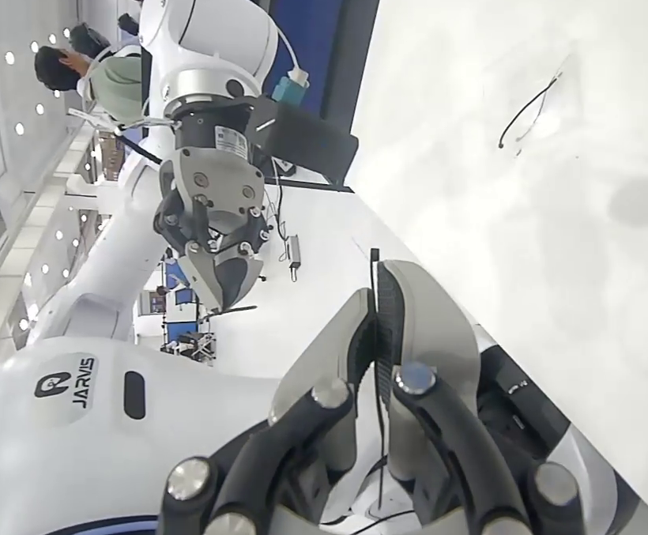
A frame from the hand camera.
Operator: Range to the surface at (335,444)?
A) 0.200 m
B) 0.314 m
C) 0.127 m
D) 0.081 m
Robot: D
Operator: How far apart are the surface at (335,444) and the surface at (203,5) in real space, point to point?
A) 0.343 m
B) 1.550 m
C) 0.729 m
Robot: A
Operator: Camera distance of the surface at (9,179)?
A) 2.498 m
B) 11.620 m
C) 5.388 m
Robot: C
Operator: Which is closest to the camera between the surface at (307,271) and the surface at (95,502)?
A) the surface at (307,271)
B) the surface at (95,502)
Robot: B
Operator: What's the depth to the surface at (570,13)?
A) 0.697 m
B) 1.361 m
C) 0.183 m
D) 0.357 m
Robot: D
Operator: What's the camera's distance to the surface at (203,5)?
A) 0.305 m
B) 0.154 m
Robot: A
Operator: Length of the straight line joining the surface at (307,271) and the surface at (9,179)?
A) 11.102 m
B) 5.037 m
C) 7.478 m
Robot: B
